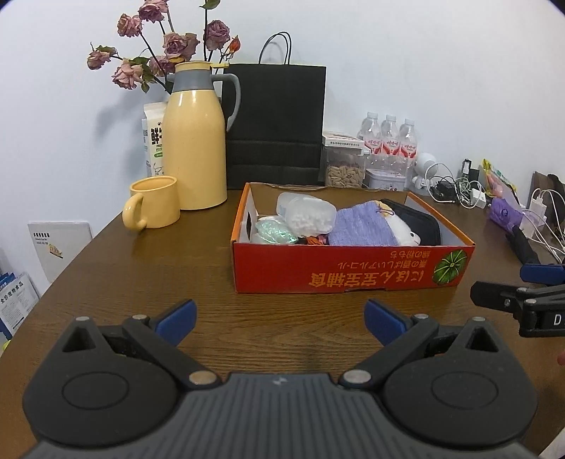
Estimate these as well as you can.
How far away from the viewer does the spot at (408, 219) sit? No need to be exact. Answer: 38 cm
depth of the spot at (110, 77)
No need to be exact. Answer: 59 cm
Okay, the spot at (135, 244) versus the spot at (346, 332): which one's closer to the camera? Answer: the spot at (346, 332)
